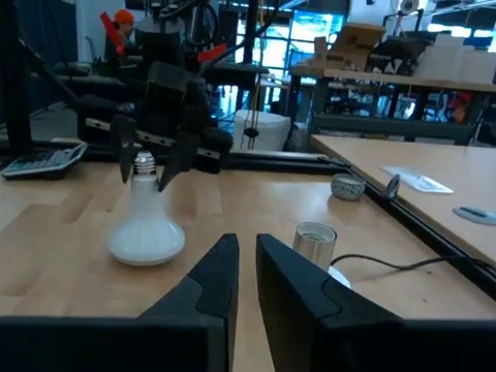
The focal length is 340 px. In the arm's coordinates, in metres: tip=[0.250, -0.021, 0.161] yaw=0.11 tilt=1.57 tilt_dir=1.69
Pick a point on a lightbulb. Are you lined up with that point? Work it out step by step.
Lightbulb: at (146, 241)
Going straight down, the gripper lands: below the image
Gap right in the image ≈ -0.076 m
Gap up in the image ≈ 0.233 m
Image right, in the arm's axes = (cos(yaw), sin(yaw)) = (cos(0.11), sin(0.11)) = (0.994, 0.110)
Image up, in the arm's axes = (-sin(yaw), cos(yaw)) = (-0.110, 0.994)
Move = gap right × image right + gap up × image up = -0.076 × (0.994, 0.110) + 0.233 × (-0.110, 0.994) = (-0.101, 0.223) m
Goal = tip + move = (0.250, -0.021) + (-0.101, 0.223) = (0.149, 0.202) m
Distance to move = √((-0.101)² + 0.223²) = 0.245 m
Lined up (within 0.02 m)? 0.245 ≥ 0.02, so no
